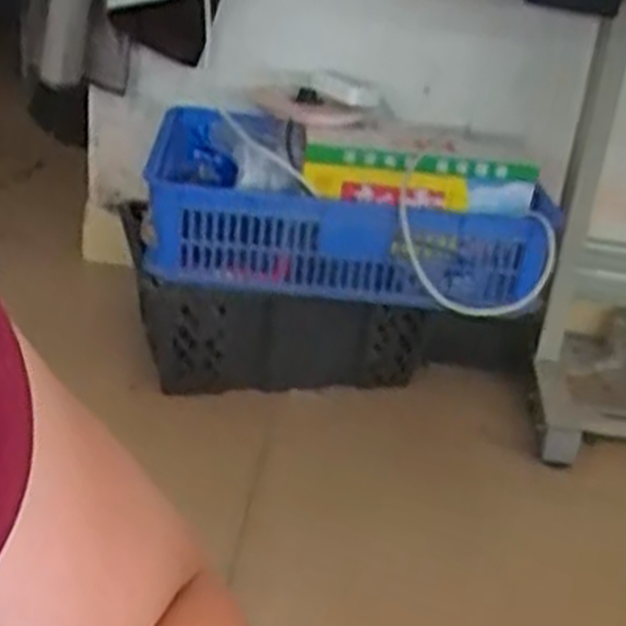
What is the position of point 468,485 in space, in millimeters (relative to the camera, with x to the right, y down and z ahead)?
(245, 272, 1565)

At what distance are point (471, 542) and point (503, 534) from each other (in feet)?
0.181

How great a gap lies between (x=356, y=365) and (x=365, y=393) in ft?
0.193

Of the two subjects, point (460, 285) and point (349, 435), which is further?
point (349, 435)

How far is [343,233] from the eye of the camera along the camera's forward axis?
1400 millimetres

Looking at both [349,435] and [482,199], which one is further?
[349,435]

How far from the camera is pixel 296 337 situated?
59.72 inches

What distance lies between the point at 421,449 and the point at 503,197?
0.427 m

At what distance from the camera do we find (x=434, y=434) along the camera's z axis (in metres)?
1.574

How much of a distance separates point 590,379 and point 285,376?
0.588 m

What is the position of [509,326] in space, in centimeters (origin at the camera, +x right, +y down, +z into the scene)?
(32.5, 2.2, 165.6)

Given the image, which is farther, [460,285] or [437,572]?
[437,572]

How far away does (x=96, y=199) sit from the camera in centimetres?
181.1

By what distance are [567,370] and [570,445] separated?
0.935 feet

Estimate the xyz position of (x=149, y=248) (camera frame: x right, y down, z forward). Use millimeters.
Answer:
(-230, -91, 1426)

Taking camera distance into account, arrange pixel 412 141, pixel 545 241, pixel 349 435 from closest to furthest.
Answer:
pixel 545 241 → pixel 412 141 → pixel 349 435

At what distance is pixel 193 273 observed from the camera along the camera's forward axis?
4.593 ft

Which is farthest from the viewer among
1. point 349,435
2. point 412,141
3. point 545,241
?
point 349,435

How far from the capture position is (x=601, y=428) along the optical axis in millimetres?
1578

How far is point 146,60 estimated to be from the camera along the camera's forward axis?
1682 millimetres

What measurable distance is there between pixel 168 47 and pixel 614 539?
102.5cm

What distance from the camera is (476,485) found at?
1.563 meters

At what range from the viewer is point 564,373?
1.787 metres
